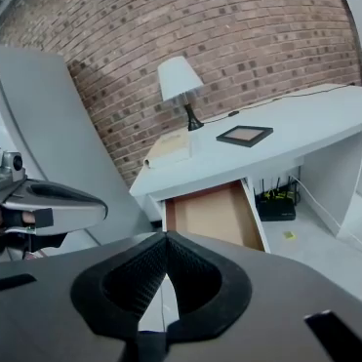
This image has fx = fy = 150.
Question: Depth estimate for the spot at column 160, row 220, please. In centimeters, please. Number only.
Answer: 126.9

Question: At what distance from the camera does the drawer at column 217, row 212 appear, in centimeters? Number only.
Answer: 56.2

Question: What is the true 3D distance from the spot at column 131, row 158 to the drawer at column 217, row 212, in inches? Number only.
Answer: 28.1

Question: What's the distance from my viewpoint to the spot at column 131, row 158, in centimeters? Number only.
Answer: 100.2

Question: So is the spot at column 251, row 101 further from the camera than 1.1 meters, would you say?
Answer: no

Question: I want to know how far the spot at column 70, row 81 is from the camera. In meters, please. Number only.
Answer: 0.622

